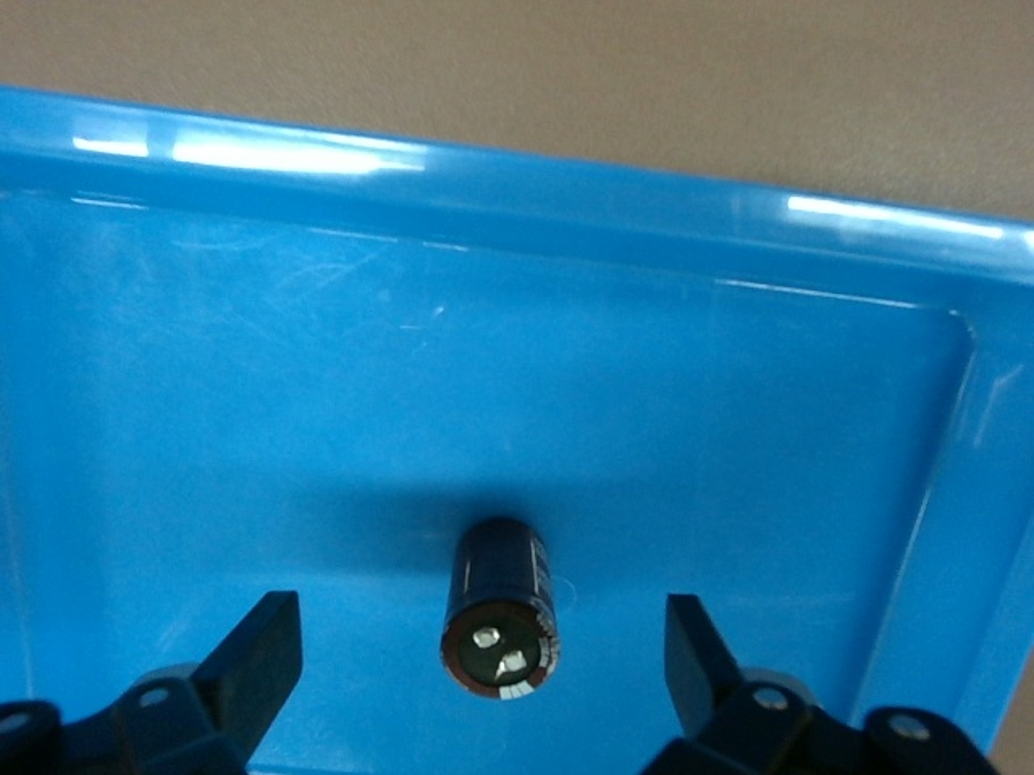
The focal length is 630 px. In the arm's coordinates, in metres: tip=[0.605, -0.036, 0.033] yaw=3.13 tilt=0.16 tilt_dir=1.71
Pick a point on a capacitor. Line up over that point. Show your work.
Capacitor: pixel (503, 607)
Spot straight below the gripper: (482, 631)
Error right in the image: about 0.006 m
Error up in the image: about 0.011 m
Image right, in the arm's axes = (cos(yaw), sin(yaw)) = (cos(3.13), sin(3.13)) = (-1.000, 0.012)
Image up, in the arm's axes = (-sin(yaw), cos(yaw)) = (-0.012, -1.000)
Move = error right * image right + error up * image up = 0.006 * (-1.000, 0.012) + 0.011 * (-0.012, -1.000) = (-0.006, -0.011) m
Goal = tip + move = (0.605, -0.036) + (-0.006, -0.011) = (0.599, -0.047) m
Length of the move = sqrt((-0.006)^2 + (-0.011)^2) = 0.013 m
Lined up to begin with (within 0.02 m)? 0.013 < 0.02, so yes
